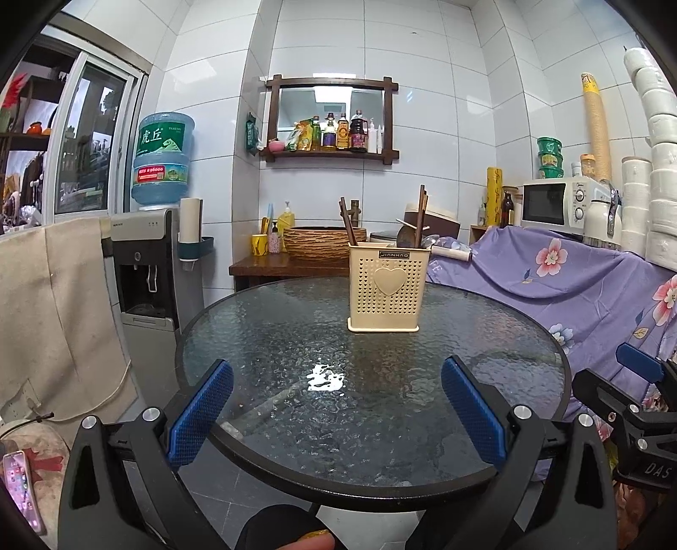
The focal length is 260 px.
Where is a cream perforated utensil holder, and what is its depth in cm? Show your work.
Position in the image: (386, 276)
Edge pixels: (350, 286), (423, 289)
Apparent size = √((423 − 350)² + (289 − 286)²) = 73 px
True size ≈ 13.1 cm
Distance = focal length × true size ÷ apparent size = 260 × 13.1 ÷ 73 = 46.7 cm
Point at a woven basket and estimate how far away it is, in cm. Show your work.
Position in the image: (309, 243)
Edge pixels: (316, 226), (316, 259)
Apparent size = 259 − 226 = 33 px
True size ≈ 13.6 cm
Distance = focal length × true size ÷ apparent size = 260 × 13.6 ÷ 33 = 107.2 cm
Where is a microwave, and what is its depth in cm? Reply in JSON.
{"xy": [555, 209], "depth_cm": 80.4}
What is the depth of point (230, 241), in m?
1.05
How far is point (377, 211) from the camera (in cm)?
142.7
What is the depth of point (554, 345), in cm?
37.6
